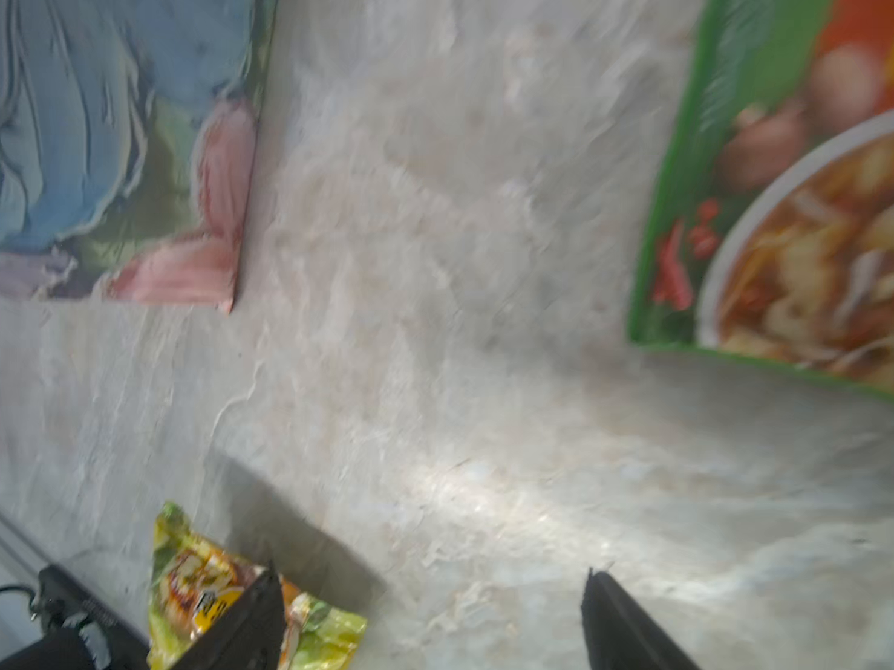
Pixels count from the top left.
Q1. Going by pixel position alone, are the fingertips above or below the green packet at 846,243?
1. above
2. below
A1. 2

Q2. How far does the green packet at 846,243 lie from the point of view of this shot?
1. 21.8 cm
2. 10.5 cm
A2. 2

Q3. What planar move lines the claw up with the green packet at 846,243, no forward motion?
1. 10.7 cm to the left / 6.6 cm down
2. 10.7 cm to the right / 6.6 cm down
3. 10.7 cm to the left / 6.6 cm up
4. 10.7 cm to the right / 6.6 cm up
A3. 4

